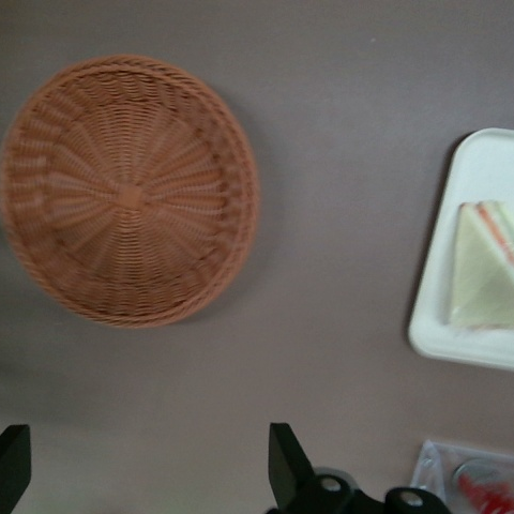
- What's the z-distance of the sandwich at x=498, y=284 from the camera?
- 47.7 centimetres
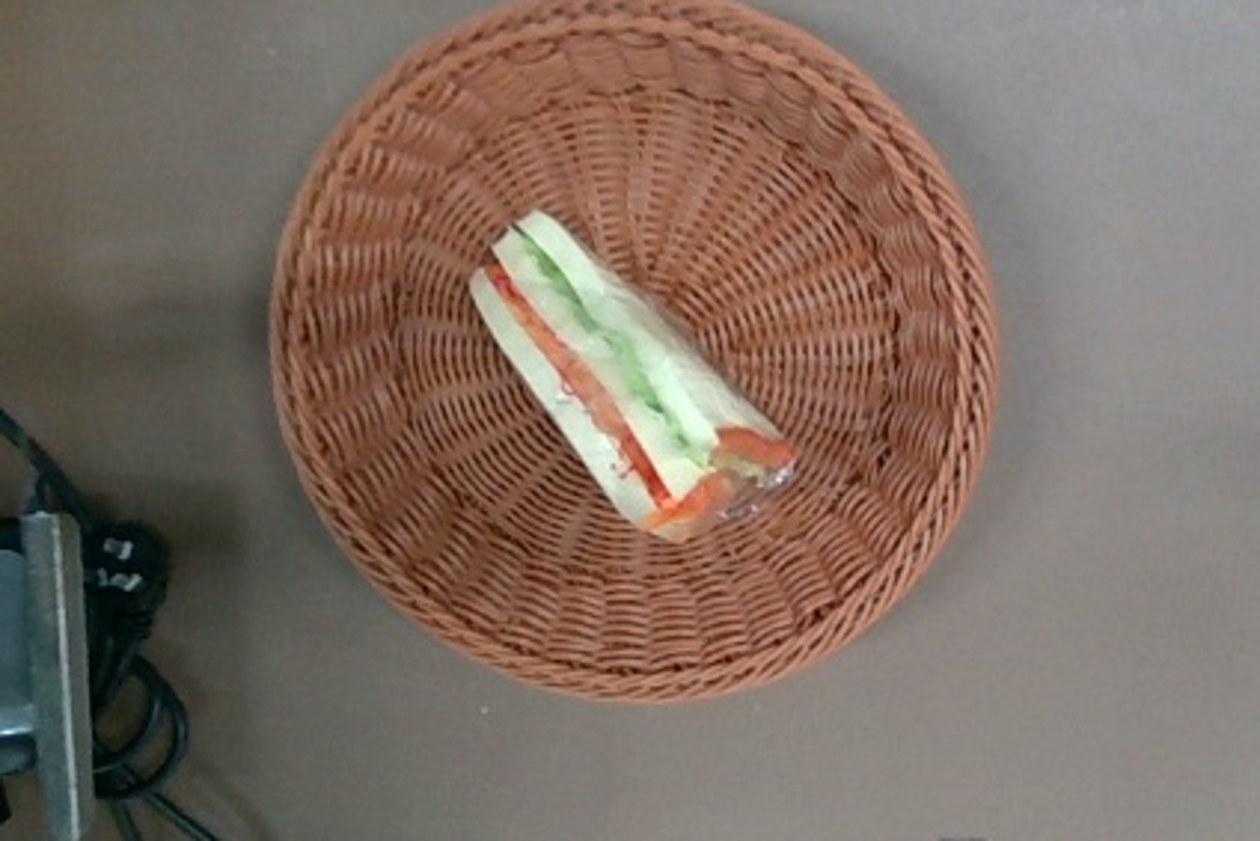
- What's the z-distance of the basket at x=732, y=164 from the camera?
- 48.9 centimetres
